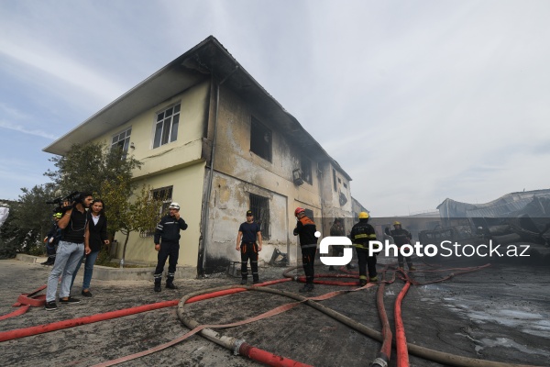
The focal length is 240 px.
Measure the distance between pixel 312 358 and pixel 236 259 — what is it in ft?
19.1

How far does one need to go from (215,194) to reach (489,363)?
638 cm

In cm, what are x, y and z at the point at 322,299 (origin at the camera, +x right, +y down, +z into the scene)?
(71, 175, 357)

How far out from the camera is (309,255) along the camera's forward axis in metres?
4.75

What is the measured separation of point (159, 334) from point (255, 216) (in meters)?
6.38

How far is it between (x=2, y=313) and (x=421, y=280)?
755cm

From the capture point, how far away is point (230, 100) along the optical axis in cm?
837

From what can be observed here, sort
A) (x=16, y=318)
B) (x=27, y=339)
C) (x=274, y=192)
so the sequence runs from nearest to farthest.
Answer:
(x=27, y=339) < (x=16, y=318) < (x=274, y=192)

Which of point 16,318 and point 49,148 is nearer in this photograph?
point 16,318

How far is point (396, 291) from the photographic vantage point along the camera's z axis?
443 cm

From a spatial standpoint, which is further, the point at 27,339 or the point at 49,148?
the point at 49,148

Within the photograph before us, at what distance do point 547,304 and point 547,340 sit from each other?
2010 mm

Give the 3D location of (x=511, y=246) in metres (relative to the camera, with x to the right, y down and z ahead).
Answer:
(8.66, 2.29, 8.66)

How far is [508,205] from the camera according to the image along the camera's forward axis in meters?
19.3

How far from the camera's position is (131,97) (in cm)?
862

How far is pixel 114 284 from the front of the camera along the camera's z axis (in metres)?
4.79

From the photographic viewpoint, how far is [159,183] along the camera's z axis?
812 cm

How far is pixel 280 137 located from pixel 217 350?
10048mm

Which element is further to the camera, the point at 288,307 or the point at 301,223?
the point at 301,223

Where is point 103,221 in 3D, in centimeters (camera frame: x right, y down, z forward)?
(-290, 64, 400)

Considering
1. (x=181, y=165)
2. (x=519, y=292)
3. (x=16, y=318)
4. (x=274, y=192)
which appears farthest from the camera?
(x=274, y=192)

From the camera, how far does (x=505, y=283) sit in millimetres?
5293

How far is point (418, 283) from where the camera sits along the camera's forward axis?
5133mm
